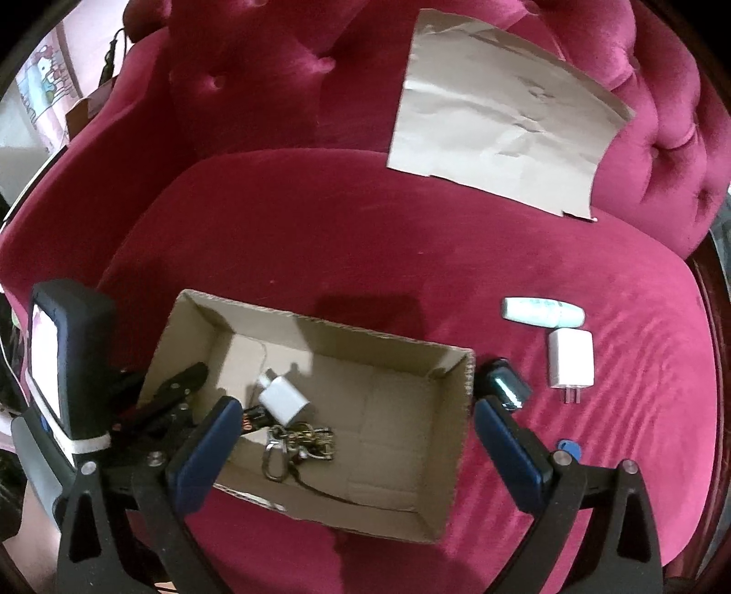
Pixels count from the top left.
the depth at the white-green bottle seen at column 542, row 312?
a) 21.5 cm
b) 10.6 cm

a

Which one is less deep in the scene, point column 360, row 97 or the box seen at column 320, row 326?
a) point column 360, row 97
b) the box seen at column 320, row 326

b

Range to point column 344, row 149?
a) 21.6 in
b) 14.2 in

b

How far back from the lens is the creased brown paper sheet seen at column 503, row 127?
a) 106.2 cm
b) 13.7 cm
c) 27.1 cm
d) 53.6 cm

c

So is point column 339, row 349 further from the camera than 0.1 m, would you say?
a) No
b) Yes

b

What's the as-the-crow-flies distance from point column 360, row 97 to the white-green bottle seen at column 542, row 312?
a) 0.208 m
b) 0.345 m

b

